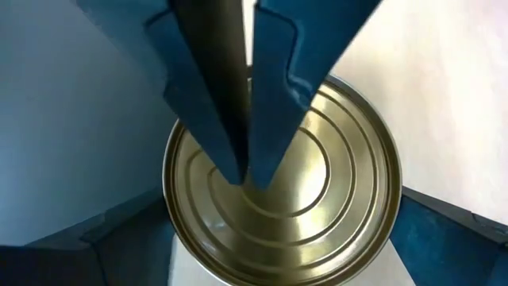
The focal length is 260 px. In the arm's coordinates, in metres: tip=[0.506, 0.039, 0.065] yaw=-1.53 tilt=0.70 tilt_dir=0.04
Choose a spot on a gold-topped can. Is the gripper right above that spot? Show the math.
Gold-topped can: at (282, 191)
Going straight down, the gripper lands at: (279, 190)
Error right in the picture: about -0.001 m
Error up in the picture: about -0.004 m
Picture right, in the arm's axes = (cos(yaw), sin(yaw)) = (cos(-1.53), sin(-1.53)) = (0.041, -0.999)
Picture up, in the arm's axes = (-sin(yaw), cos(yaw)) = (0.999, 0.041)
Move = error right * picture right + error up * picture up = -0.001 * (0.041, -0.999) + (-0.004) * (0.999, 0.041) = (-0.004, 0.001) m
Goal = tip + move = (0.506, 0.039) + (-0.004, 0.001) = (0.502, 0.040) m
Length of the move = sqrt((-0.004)^2 + 0.001^2) = 0.004 m
Lined up (within 0.02 m)? 0.004 < 0.02, so yes
